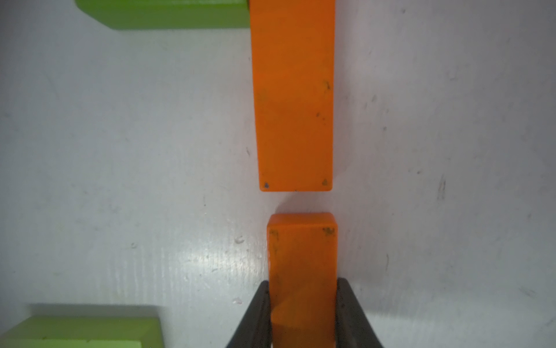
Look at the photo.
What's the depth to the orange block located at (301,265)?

8 cm

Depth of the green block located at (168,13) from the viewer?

7 cm

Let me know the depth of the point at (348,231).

9 cm

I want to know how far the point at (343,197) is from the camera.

9 cm

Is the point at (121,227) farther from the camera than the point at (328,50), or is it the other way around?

the point at (121,227)

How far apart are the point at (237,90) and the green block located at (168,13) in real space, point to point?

3 cm

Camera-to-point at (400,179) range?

9 cm

